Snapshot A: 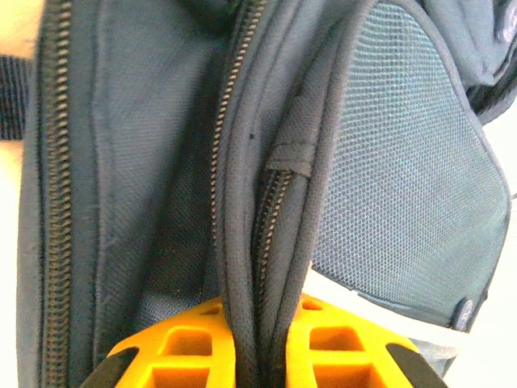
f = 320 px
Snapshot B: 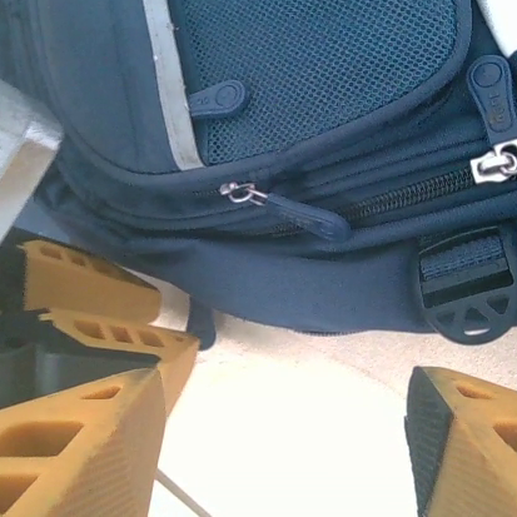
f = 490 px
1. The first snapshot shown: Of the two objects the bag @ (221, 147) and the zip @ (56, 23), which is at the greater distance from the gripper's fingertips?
zip
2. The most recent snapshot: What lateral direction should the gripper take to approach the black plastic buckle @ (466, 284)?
right
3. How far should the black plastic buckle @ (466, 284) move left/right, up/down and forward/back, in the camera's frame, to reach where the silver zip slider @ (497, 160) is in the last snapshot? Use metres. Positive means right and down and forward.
0.008, -0.037, -0.003
